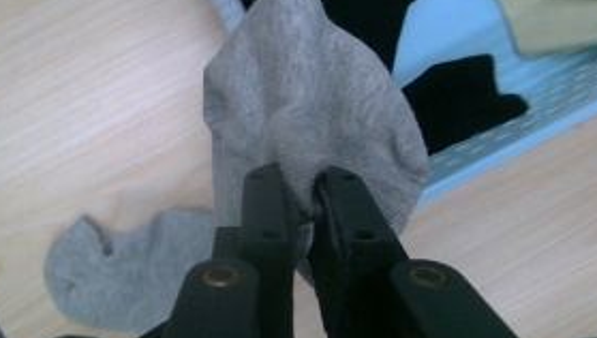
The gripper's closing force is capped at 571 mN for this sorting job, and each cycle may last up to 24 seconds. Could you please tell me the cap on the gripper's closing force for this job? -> The gripper's closing force is capped at 571 mN.
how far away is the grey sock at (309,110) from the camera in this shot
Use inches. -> 4.8 inches.
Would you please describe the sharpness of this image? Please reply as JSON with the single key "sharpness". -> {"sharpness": "somewhat soft and blurry"}
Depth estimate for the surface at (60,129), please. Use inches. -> I'd say 11.0 inches.
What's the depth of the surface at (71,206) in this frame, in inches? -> 11.2 inches or so.
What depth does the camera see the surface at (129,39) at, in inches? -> I'd say 11.1 inches.
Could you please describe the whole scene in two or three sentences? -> A dark two-fingered gripper is holding a piece of grey fabric above a pale, wood-look surface. A grey sock lies at the lower left, and a blue container at the upper right has black fabric items and a pale olive-coloured item in or over it.
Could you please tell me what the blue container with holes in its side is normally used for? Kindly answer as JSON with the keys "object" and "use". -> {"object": "blue container with holes", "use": "holding and organising small items"}
